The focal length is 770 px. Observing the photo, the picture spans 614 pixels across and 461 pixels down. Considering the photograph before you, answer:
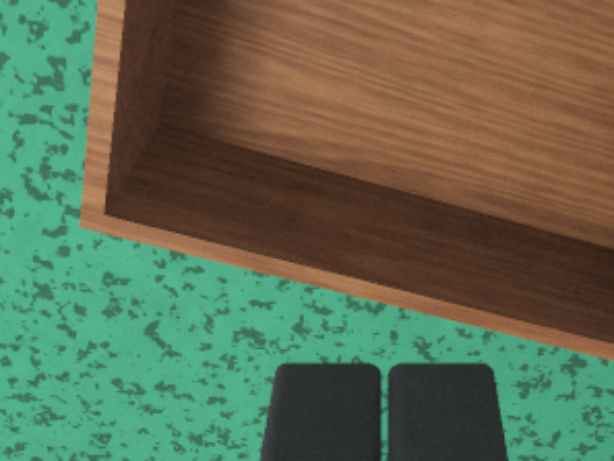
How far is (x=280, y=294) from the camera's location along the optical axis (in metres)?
0.314

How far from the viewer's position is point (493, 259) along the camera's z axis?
0.838 ft

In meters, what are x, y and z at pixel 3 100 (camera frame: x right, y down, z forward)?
(-0.104, -0.044, 0.281)

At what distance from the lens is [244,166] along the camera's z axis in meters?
0.266

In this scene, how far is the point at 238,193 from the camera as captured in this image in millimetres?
251

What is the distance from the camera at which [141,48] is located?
22.0cm

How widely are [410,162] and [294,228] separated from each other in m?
0.056

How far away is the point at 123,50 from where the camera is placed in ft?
0.658

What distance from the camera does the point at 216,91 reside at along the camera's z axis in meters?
0.267

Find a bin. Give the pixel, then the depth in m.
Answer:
[480, 87], 0.255 m

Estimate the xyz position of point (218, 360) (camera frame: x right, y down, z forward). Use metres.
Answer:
(-0.038, 0.057, 0.337)

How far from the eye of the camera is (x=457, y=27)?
9.65 inches
